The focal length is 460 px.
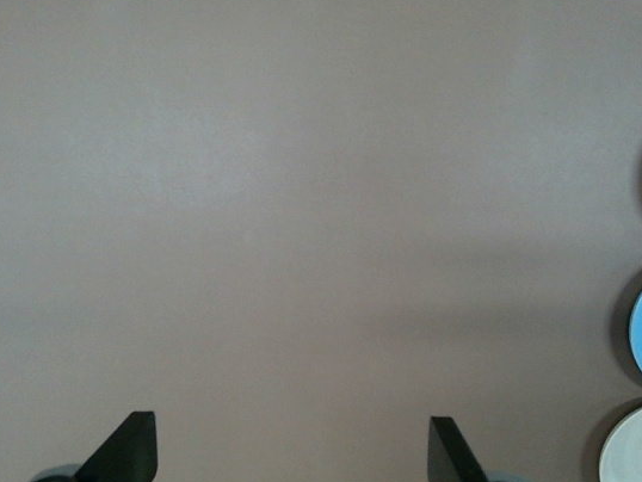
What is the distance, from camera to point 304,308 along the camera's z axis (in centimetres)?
62.1

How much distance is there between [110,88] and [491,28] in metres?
0.485

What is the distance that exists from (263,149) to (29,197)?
0.320m

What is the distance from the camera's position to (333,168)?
0.601 metres

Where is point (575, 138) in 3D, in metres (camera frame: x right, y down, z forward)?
(0.324, -0.130, 0.591)

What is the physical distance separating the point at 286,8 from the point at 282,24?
1.9 cm

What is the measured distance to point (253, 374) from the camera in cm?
63.2

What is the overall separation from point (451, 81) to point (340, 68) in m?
0.140

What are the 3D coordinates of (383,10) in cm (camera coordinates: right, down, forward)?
(7.7, -28.4, 58.1)

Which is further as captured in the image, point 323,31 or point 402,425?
point 402,425

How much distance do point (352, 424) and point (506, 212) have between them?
13.97 inches

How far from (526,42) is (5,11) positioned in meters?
0.652

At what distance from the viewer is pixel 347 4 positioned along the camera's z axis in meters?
0.582

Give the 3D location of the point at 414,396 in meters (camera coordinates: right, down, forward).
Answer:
(0.130, 0.216, 0.629)

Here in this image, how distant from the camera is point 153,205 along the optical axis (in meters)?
0.612

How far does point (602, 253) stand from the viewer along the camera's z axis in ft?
1.982

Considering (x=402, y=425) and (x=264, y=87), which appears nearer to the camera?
(x=264, y=87)

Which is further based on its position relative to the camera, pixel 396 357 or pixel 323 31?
pixel 396 357

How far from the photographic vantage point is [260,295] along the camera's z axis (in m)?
0.620

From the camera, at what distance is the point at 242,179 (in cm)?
60.6

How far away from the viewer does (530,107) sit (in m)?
0.588
